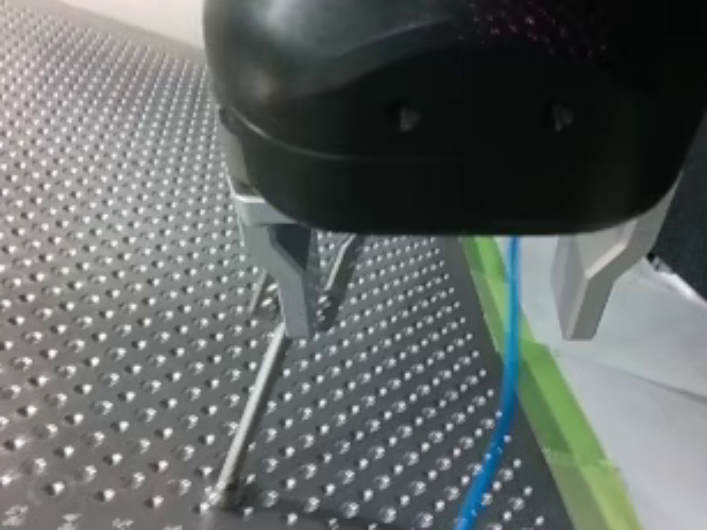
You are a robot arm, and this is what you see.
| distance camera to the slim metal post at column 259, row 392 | 0.285m. |
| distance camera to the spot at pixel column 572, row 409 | 0.473m. |
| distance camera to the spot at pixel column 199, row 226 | 0.505m. |
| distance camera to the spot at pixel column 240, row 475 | 0.330m. |
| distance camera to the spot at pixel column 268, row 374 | 0.280m. |
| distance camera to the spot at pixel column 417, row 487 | 0.365m. |
